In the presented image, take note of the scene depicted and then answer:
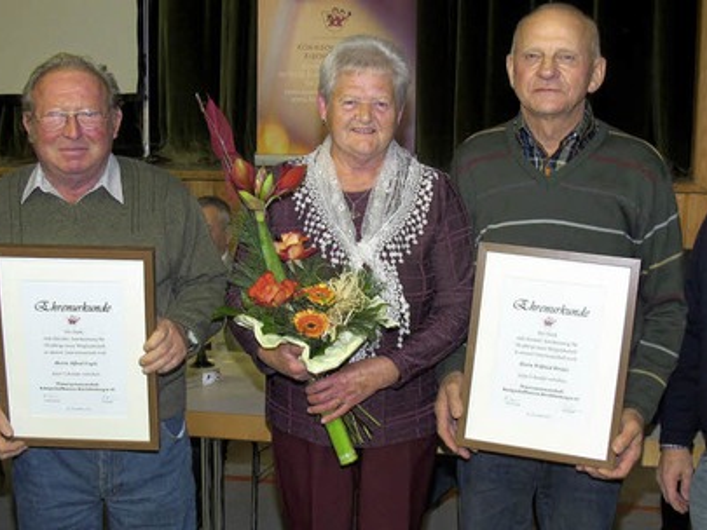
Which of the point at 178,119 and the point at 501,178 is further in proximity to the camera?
the point at 178,119

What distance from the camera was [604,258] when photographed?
7.55ft

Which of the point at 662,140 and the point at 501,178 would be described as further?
the point at 662,140

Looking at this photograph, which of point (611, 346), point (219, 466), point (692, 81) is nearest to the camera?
point (611, 346)

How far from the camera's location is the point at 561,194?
2.43 m

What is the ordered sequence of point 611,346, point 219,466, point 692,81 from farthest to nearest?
point 692,81
point 219,466
point 611,346

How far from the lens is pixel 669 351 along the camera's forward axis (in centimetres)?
243

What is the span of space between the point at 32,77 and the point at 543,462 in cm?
161

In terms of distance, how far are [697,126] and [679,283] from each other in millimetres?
4474

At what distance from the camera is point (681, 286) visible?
8.02 feet

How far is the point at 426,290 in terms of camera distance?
2.41 metres

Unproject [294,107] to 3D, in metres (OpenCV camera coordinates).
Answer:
(-0.42, -1.12, 6.88)

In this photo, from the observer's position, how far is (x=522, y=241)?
2.44 m

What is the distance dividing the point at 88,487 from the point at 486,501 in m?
1.02

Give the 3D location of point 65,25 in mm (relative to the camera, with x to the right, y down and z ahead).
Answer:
(-2188, -1823, 7370)

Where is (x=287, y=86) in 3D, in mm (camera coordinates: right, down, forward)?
(-468, -1261, 6864)

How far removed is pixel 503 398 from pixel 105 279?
1011 millimetres

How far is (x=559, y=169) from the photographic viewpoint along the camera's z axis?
8.03 ft

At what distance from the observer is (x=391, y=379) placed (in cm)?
232

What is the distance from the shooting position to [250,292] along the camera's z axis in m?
2.20

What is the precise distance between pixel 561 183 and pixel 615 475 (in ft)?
2.38

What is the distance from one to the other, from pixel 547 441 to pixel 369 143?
2.77 ft

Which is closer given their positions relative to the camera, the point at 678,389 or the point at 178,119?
the point at 678,389
